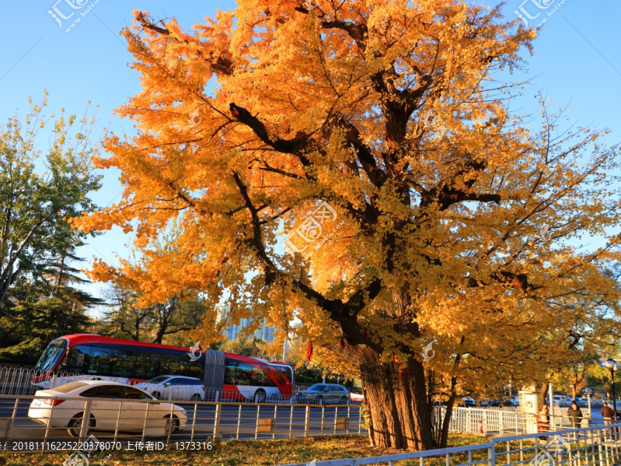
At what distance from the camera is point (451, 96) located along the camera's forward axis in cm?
984

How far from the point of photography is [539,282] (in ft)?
30.7

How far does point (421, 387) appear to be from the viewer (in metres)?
11.1

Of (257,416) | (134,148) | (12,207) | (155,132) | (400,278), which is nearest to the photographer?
(134,148)

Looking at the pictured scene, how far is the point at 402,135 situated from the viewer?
11731 millimetres

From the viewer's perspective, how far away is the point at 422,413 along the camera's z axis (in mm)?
10854

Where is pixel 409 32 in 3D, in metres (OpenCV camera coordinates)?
(2.43, -4.89, 10.53)

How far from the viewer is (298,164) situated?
12.3m

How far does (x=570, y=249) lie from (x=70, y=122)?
25.9 metres

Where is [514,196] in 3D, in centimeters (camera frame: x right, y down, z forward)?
(457, -82, 967)

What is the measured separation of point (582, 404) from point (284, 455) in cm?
5406

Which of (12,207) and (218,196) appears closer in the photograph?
(218,196)

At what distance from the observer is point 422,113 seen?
11.3 metres

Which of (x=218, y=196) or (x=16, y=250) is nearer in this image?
(x=218, y=196)

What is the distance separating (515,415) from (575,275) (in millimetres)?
12405

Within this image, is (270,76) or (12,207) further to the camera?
(12,207)

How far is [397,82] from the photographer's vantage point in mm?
11263

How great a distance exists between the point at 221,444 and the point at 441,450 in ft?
27.5

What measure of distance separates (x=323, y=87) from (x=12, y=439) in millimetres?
9514

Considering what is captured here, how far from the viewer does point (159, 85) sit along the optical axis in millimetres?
8592

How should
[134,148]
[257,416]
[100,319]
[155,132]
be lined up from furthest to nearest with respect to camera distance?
1. [100,319]
2. [257,416]
3. [155,132]
4. [134,148]

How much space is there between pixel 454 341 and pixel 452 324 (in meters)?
2.33

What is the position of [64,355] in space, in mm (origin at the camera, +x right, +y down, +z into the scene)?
(-11770, 5887, 20757)
